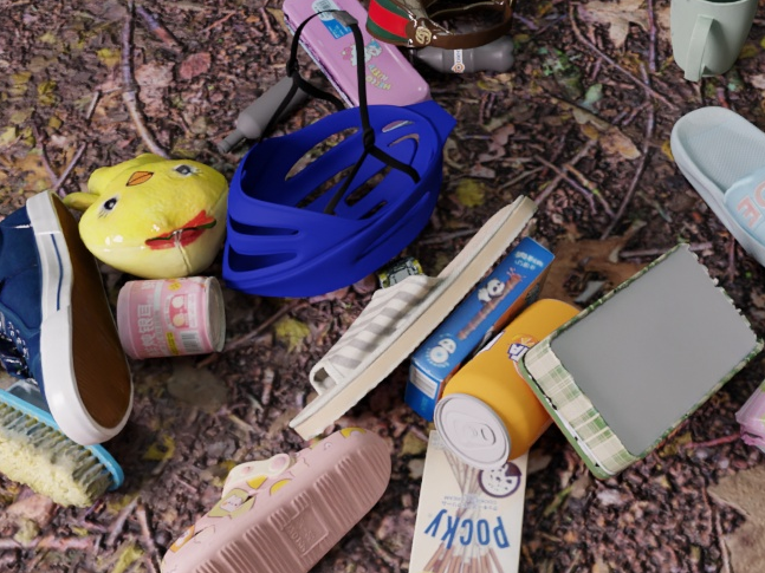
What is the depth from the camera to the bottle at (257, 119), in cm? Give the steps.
Edges: (219, 151), (298, 88)
Actual span across the view ~ 10.0 cm
Span in the image = sqrt((298 - 219)**2 + (151 - 88)**2) = 101 px
Focal length ~ 1080 px
Distance = focal length * actual span / span in the image = 1080 * 10.0 / 101 = 106.9 cm
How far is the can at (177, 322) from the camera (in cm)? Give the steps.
Edges: (116, 317), (225, 317)
Actual span across the view ~ 9.2 cm
Span in the image = 225 - 116 = 109 px
Distance = focal length * actual span / span in the image = 1080 * 9.2 / 109 = 91.2 cm
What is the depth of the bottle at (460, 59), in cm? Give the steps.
Edges: (414, 55), (514, 41)
Actual span across the view ~ 10.3 cm
Span in the image = sqrt((514 - 414)**2 + (55 - 41)**2) = 101 px
Distance = focal length * actual span / span in the image = 1080 * 10.3 / 101 = 110.1 cm
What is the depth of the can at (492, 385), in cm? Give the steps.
Edges: (439, 439), (579, 311)
Actual span across the view ~ 14.9 cm
Span in the image = sqrt((579 - 439)**2 + (439 - 311)**2) = 190 px
Distance = focal length * actual span / span in the image = 1080 * 14.9 / 190 = 84.7 cm
